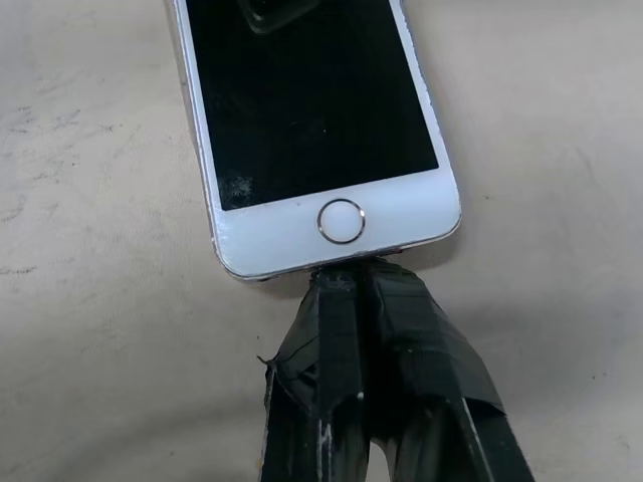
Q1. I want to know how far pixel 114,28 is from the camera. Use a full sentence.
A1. Measured from the camera, pixel 114,28 is 0.106m away.

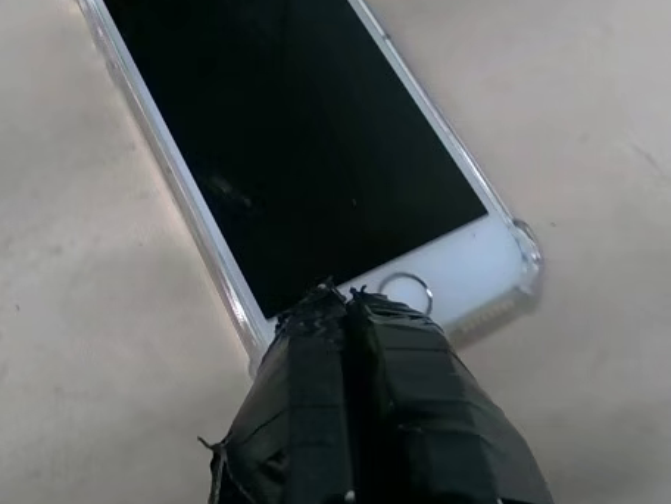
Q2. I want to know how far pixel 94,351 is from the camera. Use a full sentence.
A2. Measured from the camera, pixel 94,351 is 0.109m away.

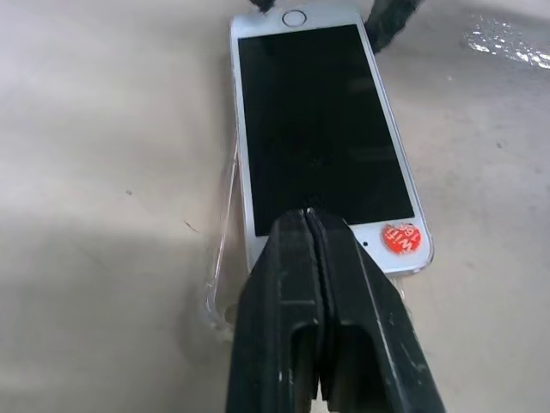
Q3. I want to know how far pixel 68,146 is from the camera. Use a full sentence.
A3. Measured from the camera, pixel 68,146 is 0.122m away.

